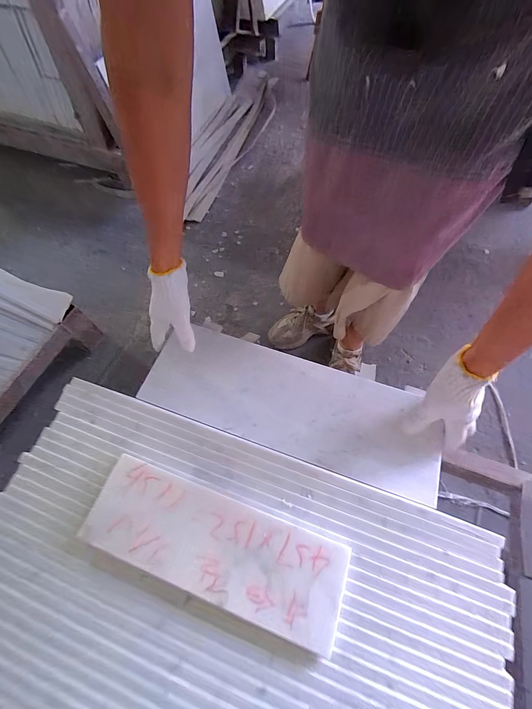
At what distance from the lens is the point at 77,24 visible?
0.800 metres

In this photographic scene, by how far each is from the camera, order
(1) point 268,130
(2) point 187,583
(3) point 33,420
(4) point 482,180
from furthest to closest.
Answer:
(1) point 268,130 > (3) point 33,420 > (4) point 482,180 > (2) point 187,583

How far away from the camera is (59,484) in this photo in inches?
11.39

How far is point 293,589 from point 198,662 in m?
0.092

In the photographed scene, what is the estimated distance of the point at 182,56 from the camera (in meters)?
0.261

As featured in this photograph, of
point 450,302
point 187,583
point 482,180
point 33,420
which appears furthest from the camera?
point 450,302

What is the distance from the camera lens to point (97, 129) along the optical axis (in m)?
0.964

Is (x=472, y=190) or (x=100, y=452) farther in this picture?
(x=472, y=190)

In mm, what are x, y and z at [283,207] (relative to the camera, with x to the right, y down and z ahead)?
(70, -588, 1178)

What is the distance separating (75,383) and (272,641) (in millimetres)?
315

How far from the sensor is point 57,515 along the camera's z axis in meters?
0.277

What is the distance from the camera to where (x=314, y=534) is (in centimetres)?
26.1

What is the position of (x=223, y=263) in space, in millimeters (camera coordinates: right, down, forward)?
(-152, -325, 1055)

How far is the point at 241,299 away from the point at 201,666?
2.849ft

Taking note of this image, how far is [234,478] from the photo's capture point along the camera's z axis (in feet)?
0.939

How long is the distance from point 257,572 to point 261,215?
1.165 meters

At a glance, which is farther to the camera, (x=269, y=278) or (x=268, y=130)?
(x=268, y=130)

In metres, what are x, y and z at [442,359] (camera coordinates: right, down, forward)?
(0.538, 0.016, 0.897)

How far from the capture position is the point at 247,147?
131.3 cm

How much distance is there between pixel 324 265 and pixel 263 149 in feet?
3.397

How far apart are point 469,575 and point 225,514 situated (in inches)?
8.52

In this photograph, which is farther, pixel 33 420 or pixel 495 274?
pixel 495 274

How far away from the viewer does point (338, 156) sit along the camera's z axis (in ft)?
1.384
